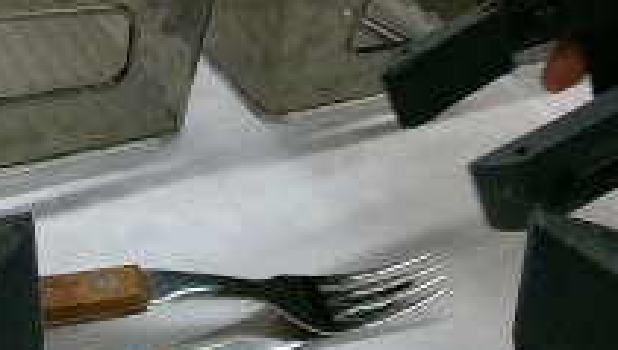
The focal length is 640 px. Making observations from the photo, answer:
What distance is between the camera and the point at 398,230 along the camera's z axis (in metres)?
0.26

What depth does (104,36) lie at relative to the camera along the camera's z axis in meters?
0.21

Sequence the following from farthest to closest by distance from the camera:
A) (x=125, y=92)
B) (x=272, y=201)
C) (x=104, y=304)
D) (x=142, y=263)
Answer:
(x=272, y=201), (x=125, y=92), (x=142, y=263), (x=104, y=304)

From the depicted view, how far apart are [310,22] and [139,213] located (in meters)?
0.10

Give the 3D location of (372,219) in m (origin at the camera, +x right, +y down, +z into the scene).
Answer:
(0.024, 0.018, 0.258)

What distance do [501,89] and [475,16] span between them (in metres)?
0.19

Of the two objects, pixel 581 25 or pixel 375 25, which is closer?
pixel 581 25

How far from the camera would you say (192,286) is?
0.18m

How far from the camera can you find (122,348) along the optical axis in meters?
0.18

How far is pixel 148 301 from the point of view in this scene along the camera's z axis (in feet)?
0.56

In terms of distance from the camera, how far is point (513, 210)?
157 millimetres

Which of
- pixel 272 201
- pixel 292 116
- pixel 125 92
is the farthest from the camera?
pixel 292 116

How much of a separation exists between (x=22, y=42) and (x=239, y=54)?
96mm

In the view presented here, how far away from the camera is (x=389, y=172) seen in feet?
0.94

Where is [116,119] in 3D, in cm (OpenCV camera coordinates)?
(-7.1, -2.1, 22.9)

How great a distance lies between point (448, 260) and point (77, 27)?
16.0 centimetres

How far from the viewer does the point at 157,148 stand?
0.25 meters

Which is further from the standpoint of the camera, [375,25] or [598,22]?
[375,25]

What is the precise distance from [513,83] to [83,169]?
26.3 cm

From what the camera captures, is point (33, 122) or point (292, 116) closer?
point (33, 122)

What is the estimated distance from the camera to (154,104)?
23.7 centimetres

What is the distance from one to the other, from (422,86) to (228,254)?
8.4 centimetres

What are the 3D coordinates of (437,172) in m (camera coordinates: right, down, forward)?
(0.056, -0.001, 0.298)
